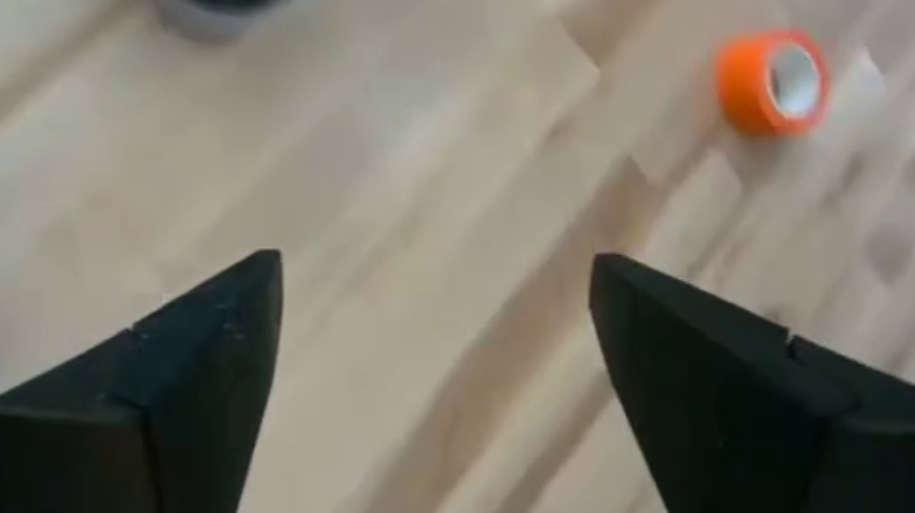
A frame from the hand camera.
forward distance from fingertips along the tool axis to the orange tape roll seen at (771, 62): 27cm
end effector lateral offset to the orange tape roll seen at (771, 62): Right: 22cm
